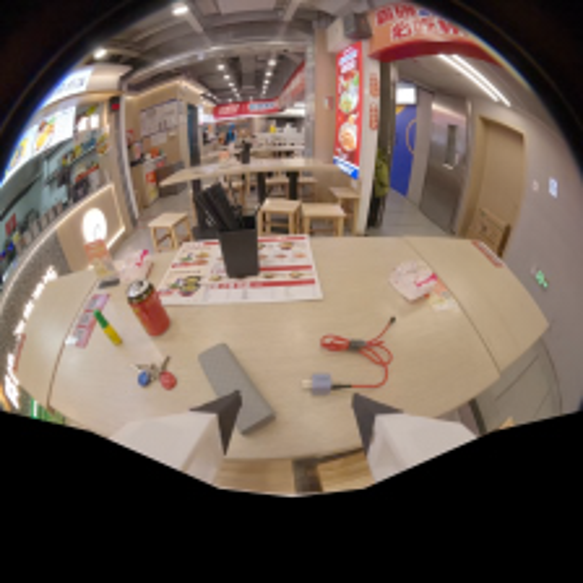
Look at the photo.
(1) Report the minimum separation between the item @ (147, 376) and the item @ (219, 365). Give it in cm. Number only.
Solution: 5.6
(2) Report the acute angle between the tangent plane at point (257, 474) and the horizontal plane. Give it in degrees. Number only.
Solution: 6
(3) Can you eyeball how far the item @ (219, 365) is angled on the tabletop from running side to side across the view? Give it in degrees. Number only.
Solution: 53
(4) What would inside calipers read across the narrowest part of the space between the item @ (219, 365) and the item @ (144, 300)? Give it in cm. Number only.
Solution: 12.3
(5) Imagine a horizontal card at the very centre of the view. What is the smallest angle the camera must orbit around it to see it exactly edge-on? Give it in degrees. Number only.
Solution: 42
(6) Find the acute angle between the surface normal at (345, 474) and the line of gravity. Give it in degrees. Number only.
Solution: 10
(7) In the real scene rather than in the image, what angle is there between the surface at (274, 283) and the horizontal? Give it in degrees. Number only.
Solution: 1
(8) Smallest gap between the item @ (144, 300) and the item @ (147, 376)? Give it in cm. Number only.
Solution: 6.7
